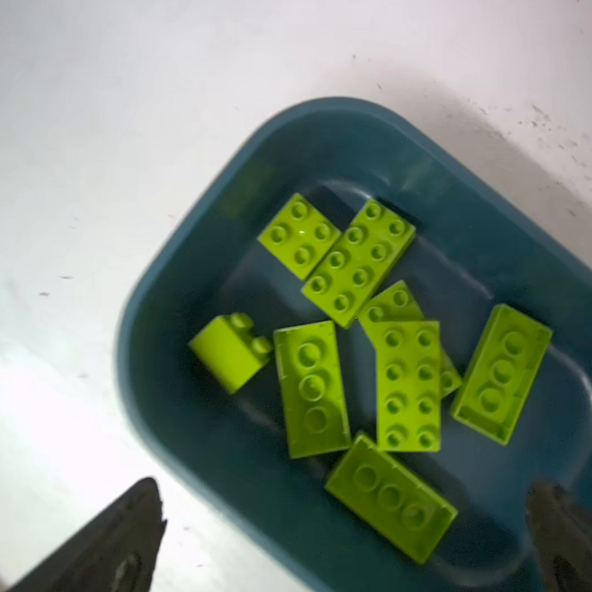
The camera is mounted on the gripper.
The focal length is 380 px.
Operator: How far do the fingertips need to slide left or right to match up with the dark teal tray at pixel (146,310)?
A. right 7.8 centimeters B. left 7.8 centimeters
Robot: B
Operator: By how much should the gripper move forward to bring its tips level with the dark teal tray at pixel (146,310)?
A. 4.6 centimeters B. 7.2 centimeters C. 1.9 centimeters D. 3.0 centimeters
Robot: B
